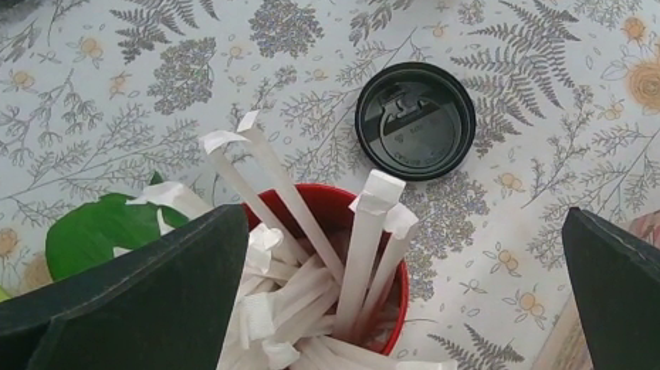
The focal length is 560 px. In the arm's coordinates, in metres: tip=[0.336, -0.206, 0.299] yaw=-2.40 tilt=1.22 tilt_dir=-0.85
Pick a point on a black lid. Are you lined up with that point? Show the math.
Black lid: at (413, 109)
Going straight down, the gripper lands at: (392, 279)
Gap right in the image ≈ 0.016 m
Gap up in the image ≈ 0.145 m
Image right, in the arm's axes = (cos(yaw), sin(yaw)) = (cos(-2.40), sin(-2.40)) = (-0.737, -0.675)
Image up, in the arm's axes = (-sin(yaw), cos(yaw)) = (0.675, -0.737)
Move = gap right × image right + gap up × image up = 0.016 × (-0.737, -0.675) + 0.145 × (0.675, -0.737) = (0.086, -0.118) m
Target = tip + move = (0.336, -0.206) + (0.086, -0.118) = (0.422, -0.324) m
Distance to move = √(0.086² + (-0.118)²) = 0.146 m
Lined up (within 0.02 m)? 0.146 ≥ 0.02, so no
